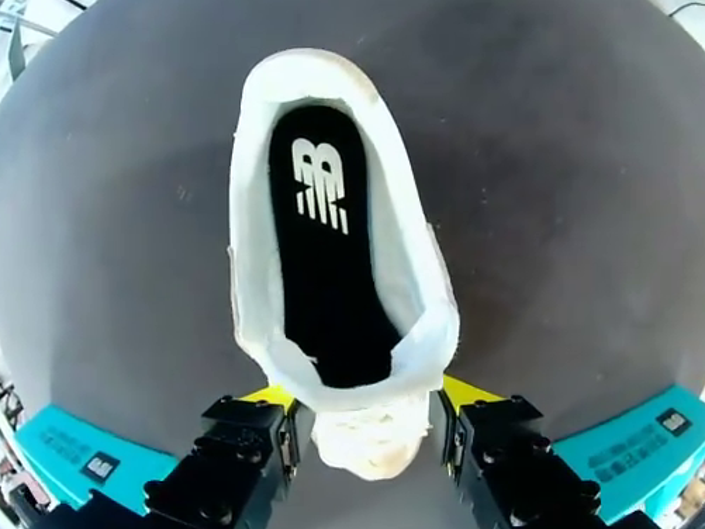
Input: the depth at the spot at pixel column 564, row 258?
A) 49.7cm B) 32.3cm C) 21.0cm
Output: C
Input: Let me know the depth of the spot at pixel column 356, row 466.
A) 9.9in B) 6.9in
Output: B
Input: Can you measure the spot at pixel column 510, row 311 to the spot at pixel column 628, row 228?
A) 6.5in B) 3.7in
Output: A
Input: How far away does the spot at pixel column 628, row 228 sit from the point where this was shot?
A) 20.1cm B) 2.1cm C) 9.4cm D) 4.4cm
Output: A
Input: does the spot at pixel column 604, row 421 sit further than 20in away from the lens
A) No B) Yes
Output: A
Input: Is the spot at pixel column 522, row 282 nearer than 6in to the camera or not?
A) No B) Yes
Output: A
